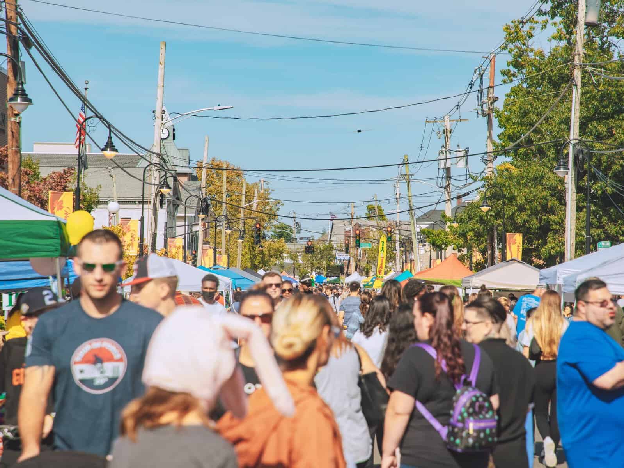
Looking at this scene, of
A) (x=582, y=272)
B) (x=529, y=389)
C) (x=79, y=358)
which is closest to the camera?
(x=79, y=358)

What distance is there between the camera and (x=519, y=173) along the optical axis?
3574 centimetres

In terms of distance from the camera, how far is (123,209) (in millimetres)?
73787

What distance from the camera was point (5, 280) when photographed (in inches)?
522

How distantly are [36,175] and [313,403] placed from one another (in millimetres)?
46462

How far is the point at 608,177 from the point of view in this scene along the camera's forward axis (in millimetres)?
34034

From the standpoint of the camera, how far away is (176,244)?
2004 inches

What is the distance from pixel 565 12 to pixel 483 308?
119 feet

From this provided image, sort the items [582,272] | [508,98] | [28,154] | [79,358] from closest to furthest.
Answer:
[79,358], [582,272], [508,98], [28,154]

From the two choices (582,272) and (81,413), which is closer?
(81,413)

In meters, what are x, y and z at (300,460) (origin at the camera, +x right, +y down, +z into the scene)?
(-0.04, 0.79, 2.65)

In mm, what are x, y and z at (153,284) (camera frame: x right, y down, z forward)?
(-1065, 338, 5132)

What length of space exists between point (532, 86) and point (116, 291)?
38.6m

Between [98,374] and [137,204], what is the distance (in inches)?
2858

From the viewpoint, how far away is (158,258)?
529cm

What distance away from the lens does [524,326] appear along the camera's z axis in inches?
477

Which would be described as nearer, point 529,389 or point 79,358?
point 79,358

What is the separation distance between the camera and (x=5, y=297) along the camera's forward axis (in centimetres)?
1717

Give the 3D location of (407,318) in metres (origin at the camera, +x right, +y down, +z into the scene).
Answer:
(0.75, 0.66, 6.00)

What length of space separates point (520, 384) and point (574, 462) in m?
0.69

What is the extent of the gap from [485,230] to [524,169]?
4.20 metres

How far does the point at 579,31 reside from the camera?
26280 mm

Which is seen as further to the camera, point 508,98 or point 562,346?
point 508,98
